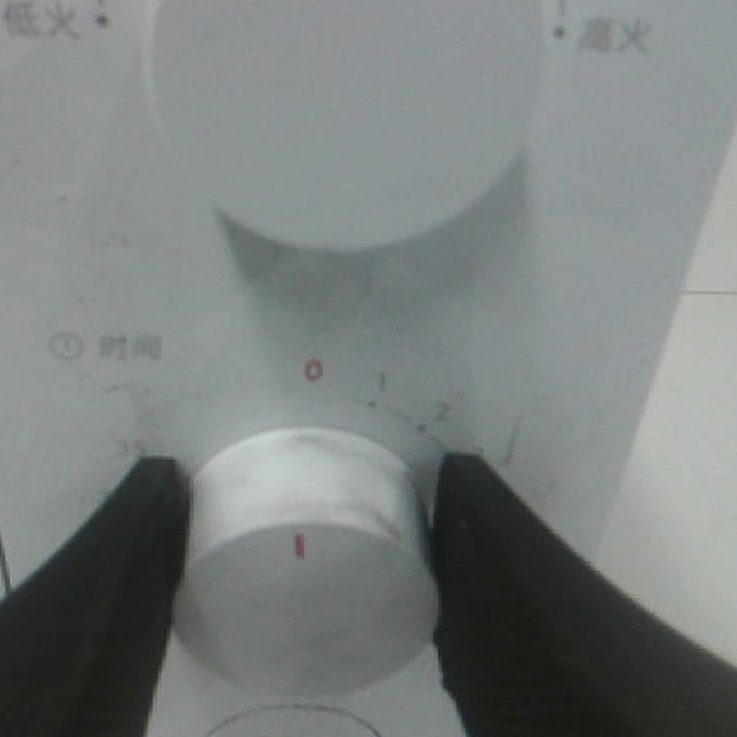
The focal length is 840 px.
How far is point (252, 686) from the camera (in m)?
0.121
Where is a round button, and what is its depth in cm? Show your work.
Location: (343, 82)
Edge pixels: (148, 85), (537, 85)
Span in pixels = 537 - 148 = 389 px
Real span ≈ 3.6 cm
Depth = focal length · real span / span in pixels = 840 · 3.6 / 389 = 7.8 cm
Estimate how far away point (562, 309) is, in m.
0.110
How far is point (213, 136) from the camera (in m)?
0.080
